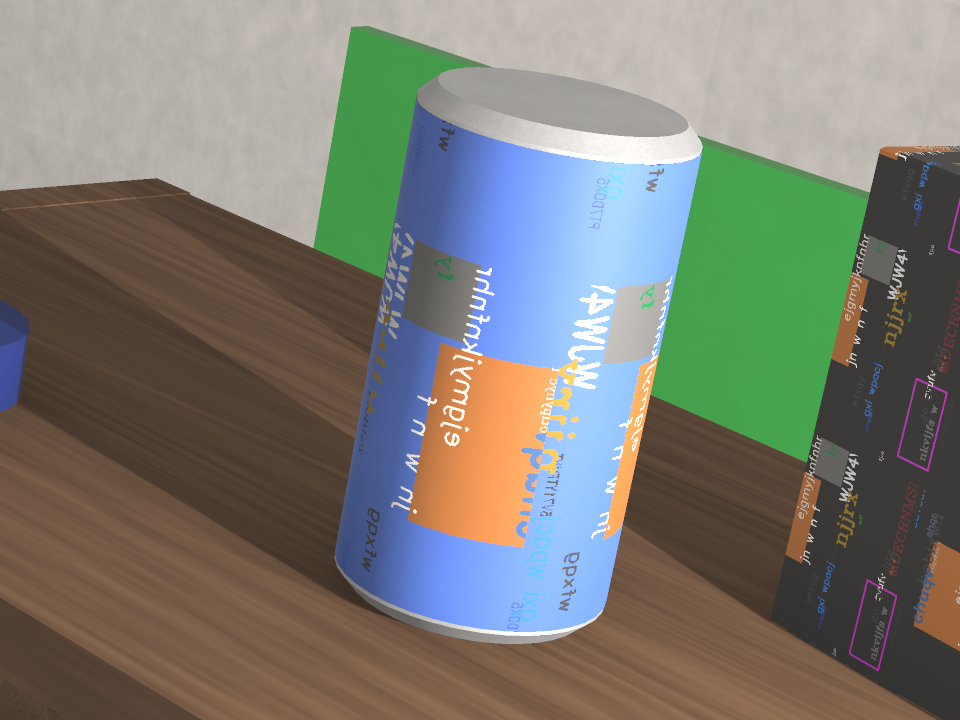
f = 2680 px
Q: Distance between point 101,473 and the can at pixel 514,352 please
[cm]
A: Around 14 cm.
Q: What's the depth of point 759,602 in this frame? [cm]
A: Approximately 67 cm.
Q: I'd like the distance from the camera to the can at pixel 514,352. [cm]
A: It's roughly 59 cm from the lens.
